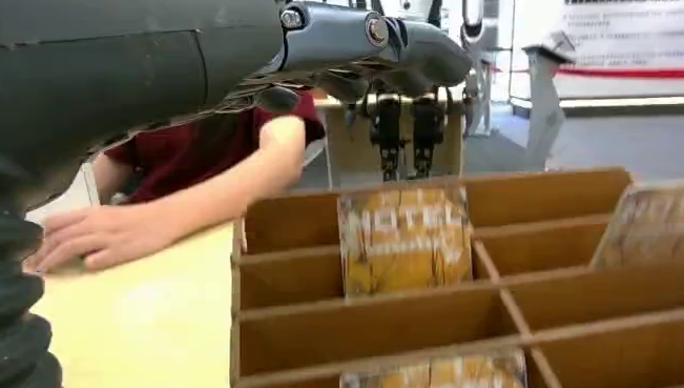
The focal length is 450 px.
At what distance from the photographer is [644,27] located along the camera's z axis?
3.42 meters

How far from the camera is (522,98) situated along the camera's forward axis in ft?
12.31

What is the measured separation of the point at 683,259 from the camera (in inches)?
6.77

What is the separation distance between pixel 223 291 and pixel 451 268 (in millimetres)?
270

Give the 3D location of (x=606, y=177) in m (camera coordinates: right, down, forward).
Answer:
(0.124, -0.008, 0.206)

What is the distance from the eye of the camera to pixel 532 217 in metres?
0.21

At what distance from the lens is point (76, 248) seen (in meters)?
0.47

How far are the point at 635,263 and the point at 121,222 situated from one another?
18.79 inches

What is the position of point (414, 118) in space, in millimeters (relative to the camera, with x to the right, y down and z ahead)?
(292, -302, 1811)

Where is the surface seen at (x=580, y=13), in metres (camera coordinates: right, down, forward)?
(1.881, -1.425, 3.513)

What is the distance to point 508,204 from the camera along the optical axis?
20.3 cm

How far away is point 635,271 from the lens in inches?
6.70

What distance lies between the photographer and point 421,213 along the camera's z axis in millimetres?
181

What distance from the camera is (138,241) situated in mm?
487
